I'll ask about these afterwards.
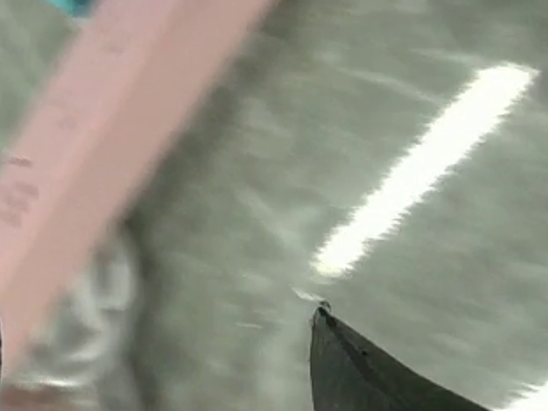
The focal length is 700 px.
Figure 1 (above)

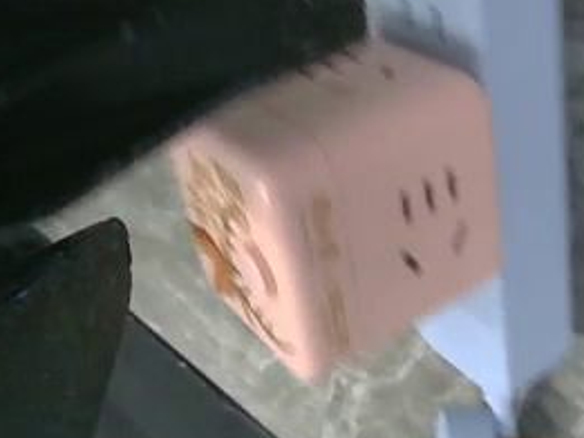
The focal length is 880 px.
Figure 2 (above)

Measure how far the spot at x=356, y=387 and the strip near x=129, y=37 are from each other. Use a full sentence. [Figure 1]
Between the spot at x=356, y=387 and the strip near x=129, y=37, the distance is 12.9 cm.
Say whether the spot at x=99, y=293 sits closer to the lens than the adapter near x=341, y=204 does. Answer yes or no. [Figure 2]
Yes.
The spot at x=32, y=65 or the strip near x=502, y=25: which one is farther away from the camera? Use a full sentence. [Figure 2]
From the camera's viewpoint, the farther of the spot at x=32, y=65 and the strip near x=502, y=25 is the strip near x=502, y=25.
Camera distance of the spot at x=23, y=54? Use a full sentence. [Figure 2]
From the look of it, the spot at x=23, y=54 is 14.2 cm from the camera.
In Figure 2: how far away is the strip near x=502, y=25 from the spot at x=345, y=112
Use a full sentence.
A straight line from the spot at x=345, y=112 to the strip near x=502, y=25 would be 4.2 cm long.
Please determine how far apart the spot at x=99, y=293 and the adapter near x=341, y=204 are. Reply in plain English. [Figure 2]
Straight-line distance, the spot at x=99, y=293 to the adapter near x=341, y=204: 5.5 cm.
